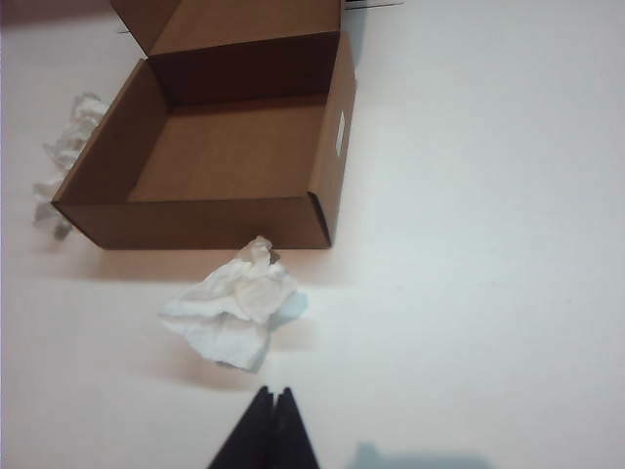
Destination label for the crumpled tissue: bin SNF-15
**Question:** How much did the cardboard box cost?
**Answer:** Can't tell from the photo

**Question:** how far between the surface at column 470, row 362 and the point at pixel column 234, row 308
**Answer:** 14.8 centimetres

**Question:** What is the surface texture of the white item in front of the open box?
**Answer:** Crumpled and wrinkled

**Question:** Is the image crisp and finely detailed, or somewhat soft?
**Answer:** The image is somewhat soft, with little fine detail.

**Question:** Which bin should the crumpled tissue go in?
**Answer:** The crumpled tissue should go in bin SNF-15.

